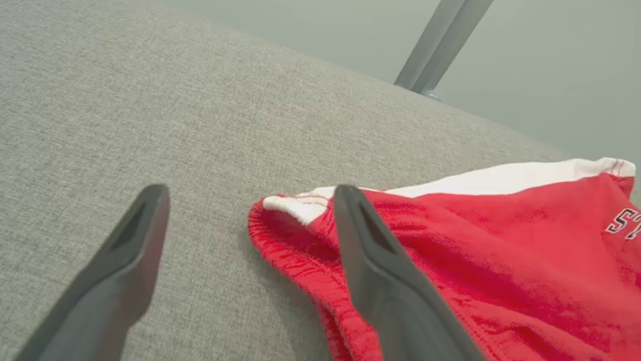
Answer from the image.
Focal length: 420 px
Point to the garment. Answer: (526, 290)
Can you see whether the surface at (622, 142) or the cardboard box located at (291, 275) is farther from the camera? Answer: Not in view
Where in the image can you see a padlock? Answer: Can't see any padlock
